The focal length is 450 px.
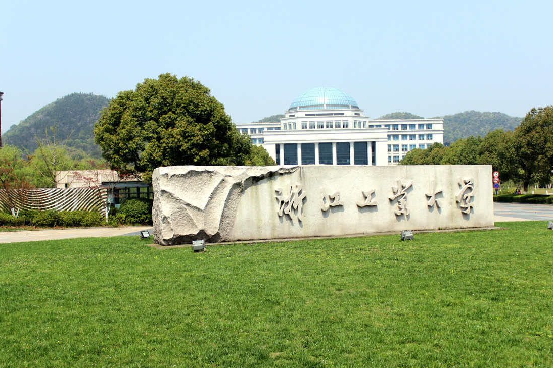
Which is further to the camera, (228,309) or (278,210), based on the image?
(278,210)

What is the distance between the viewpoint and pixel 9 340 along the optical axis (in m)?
4.79

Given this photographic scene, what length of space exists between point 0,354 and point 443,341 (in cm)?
443

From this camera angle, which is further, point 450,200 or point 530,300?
point 450,200

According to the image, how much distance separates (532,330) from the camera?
16.0ft

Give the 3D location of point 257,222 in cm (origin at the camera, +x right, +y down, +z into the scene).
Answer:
(-54, 107, 1255)

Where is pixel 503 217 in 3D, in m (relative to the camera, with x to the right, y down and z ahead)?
(10.24, 1.53, 20.54)

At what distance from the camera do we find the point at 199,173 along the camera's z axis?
11886 mm

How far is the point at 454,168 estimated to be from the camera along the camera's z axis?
1442 centimetres

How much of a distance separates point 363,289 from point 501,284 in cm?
206

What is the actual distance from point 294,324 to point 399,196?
9257 mm

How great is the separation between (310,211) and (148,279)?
6.20 m

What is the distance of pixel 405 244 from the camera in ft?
36.5

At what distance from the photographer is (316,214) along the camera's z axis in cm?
1302

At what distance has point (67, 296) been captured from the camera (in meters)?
6.57

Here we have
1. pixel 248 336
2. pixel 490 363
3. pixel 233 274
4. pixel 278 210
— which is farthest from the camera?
pixel 278 210

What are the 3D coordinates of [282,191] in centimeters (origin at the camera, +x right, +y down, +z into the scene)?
(18, 21, 1266)

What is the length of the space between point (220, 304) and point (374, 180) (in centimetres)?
848

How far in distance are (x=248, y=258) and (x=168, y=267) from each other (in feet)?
5.72

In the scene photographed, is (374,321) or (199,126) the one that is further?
(199,126)

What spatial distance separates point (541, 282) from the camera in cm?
684

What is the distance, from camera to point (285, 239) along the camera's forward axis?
12.7 m

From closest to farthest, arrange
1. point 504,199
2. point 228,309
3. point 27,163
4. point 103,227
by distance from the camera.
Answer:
point 228,309 → point 103,227 → point 27,163 → point 504,199
